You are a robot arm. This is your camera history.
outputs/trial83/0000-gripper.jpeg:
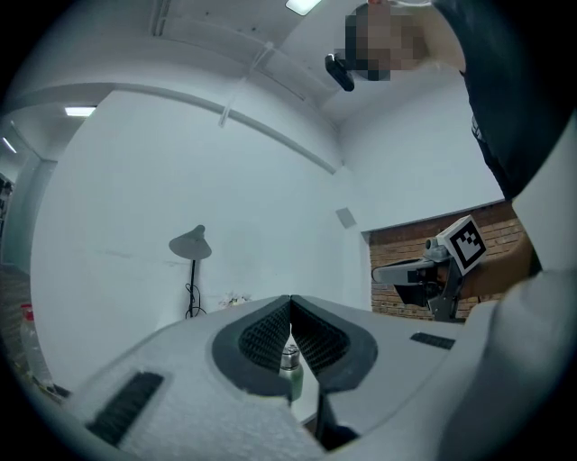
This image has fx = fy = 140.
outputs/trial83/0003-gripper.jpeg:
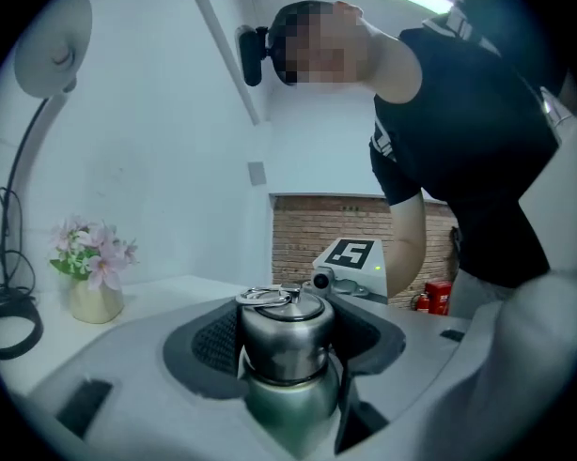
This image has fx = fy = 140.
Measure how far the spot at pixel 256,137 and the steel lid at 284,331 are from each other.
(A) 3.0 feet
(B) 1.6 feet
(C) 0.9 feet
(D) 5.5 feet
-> D
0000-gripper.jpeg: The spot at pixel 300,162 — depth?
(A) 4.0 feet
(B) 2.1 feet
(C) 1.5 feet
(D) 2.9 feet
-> A
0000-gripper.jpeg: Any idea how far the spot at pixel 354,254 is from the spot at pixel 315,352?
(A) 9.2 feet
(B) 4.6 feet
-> B
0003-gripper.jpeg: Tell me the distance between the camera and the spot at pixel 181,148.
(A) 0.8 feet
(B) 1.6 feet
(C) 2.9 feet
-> B
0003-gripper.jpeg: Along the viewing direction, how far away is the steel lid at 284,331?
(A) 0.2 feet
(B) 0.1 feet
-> A
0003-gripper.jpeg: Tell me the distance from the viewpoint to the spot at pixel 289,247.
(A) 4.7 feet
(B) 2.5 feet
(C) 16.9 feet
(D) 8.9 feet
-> A
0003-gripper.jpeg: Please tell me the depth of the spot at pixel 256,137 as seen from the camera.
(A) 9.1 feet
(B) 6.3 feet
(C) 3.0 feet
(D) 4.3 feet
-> D
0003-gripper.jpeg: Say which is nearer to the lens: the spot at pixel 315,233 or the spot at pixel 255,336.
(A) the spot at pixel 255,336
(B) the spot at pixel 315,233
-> A
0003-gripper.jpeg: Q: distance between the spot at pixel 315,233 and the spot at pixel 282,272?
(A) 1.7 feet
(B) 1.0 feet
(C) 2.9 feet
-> A
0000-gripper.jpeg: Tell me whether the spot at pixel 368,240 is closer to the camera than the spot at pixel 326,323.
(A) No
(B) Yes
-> A
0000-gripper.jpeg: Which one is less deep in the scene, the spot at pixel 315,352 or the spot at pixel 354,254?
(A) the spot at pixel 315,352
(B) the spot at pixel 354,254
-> A
